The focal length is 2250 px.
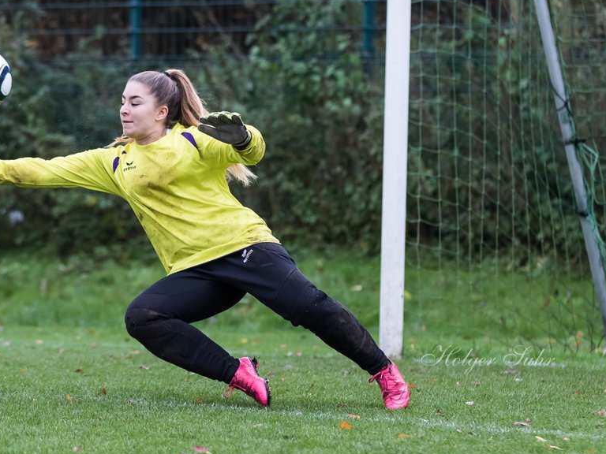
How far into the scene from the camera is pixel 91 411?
35.2ft

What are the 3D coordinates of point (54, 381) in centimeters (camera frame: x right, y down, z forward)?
(-142, 89, 1290)

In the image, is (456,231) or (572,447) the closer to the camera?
(572,447)

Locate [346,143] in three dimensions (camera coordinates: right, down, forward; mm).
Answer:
(483, -926, 24826)

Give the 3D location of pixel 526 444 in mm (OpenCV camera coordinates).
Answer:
(923, 900, 9346)

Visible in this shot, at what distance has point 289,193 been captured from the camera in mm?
24989

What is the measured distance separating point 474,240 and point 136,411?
1056cm

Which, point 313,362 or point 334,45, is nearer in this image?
point 313,362

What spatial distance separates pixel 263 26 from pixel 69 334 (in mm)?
7963

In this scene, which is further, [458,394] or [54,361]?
[54,361]

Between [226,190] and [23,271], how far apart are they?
44.5 ft

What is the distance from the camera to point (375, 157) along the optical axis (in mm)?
24354

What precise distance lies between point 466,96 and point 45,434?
42.0 ft

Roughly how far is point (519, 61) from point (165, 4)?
408 inches

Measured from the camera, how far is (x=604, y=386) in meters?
12.7

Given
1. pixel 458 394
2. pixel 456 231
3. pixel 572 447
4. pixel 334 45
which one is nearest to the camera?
pixel 572 447

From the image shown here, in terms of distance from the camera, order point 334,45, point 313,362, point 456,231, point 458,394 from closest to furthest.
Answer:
point 458,394
point 313,362
point 456,231
point 334,45

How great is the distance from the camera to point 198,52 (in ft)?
91.8

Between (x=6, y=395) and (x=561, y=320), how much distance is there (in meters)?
7.83

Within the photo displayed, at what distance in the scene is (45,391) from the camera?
12.1m

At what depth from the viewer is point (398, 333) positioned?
14.9m

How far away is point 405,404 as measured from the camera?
11.1m

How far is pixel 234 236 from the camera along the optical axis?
11.0 metres
